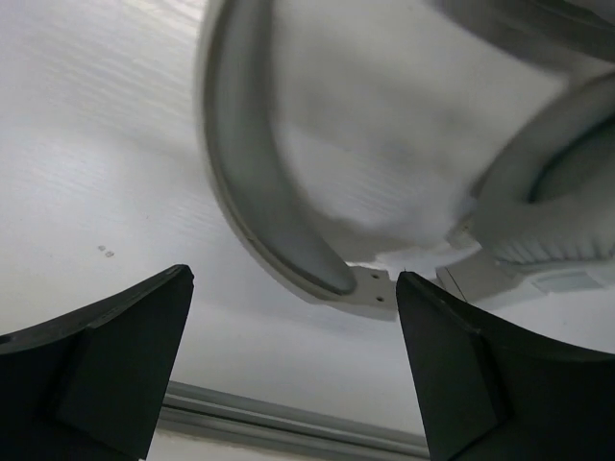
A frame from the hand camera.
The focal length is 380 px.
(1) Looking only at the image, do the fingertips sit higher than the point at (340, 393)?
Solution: yes
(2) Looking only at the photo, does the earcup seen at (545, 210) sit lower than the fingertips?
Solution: no
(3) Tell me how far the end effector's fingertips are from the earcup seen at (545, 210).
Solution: ~10.9 cm
